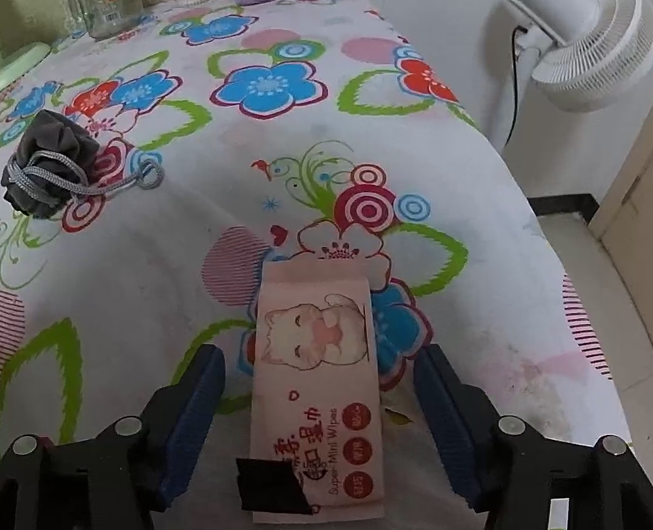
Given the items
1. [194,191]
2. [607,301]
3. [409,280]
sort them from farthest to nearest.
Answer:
[607,301] > [194,191] > [409,280]

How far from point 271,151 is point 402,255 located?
92 millimetres

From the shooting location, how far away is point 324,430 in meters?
0.104

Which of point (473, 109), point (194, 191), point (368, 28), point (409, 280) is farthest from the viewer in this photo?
point (473, 109)

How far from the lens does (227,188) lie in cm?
17.6

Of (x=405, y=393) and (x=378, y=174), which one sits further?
(x=378, y=174)

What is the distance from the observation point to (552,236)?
105.3cm

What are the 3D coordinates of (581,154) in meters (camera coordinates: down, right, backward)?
(-0.319, 0.748, -0.873)

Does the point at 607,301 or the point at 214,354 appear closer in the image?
the point at 214,354

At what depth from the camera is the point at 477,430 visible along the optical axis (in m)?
0.075

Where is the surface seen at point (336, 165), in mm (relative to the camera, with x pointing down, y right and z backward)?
(-50, 5, -182)

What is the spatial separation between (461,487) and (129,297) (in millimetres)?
140

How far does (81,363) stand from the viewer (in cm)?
12.4

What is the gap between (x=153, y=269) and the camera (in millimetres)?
149

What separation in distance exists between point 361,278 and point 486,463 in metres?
0.081

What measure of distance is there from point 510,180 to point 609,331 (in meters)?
1.032

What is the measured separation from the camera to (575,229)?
106.7 centimetres

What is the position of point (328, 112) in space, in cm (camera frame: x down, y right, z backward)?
(-9.1, 0.2, -21.1)

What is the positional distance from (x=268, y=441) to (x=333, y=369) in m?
0.031

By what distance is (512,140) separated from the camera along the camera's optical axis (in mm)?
820

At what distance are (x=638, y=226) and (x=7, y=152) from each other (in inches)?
54.50

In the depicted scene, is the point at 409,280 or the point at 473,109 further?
the point at 473,109

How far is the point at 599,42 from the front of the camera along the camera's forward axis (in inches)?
14.07
